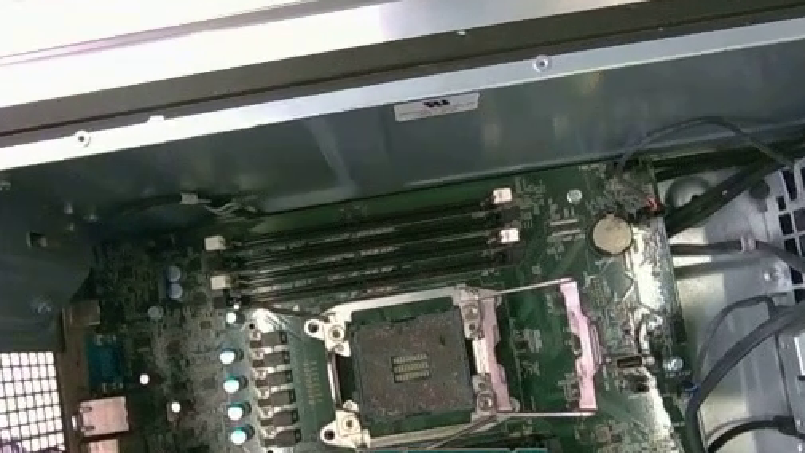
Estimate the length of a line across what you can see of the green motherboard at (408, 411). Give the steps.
Physical size ~ 28.6 cm
Edge pixels: (120, 451), (687, 373)
Size in pixels = sqrt((687 - 120)**2 + (451 - 373)**2) = 572 px
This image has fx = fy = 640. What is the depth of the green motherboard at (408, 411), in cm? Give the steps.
Distance = focal length * physical size / size in pixels = 640 * 28.6 / 572 = 32.0 cm
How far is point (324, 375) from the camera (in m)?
0.33
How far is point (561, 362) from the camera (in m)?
0.33
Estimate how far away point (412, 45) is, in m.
0.19
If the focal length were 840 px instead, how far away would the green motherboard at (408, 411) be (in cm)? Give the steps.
Distance = focal length * physical size / size in pixels = 840 * 28.6 / 572 = 42.0 cm
